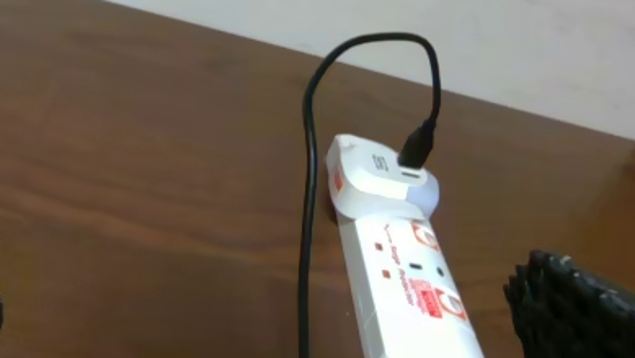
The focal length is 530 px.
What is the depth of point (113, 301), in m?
0.282
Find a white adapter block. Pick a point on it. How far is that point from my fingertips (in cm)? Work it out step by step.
Where the fingertips would meet: pixel (240, 308), depth ≈ 9.5 cm
White adapter block: pixel (421, 352), depth ≈ 27.6 cm
Ahead = object depth - fingertip depth = 27.6 - 9.5 = 18.1 cm
Right of the fingertips ≈ 9.5 cm
Down from the fingertips ≈ 9.0 cm
Distance = sqrt(ahead^2 + right^2 + down^2) = sqrt(18.1^2 + 9.5^2 + 9.0^2) = 22.3 cm
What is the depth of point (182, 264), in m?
0.315
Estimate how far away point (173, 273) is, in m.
0.308
